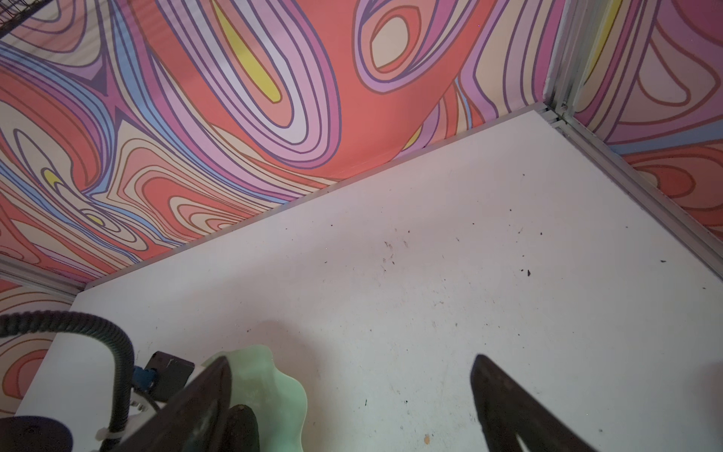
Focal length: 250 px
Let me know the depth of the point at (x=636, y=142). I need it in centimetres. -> ~36.0 cm
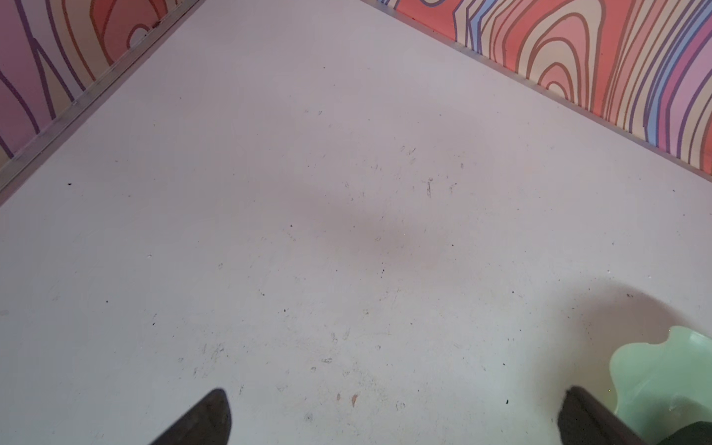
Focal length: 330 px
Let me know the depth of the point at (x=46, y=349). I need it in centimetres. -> ~25.4 cm
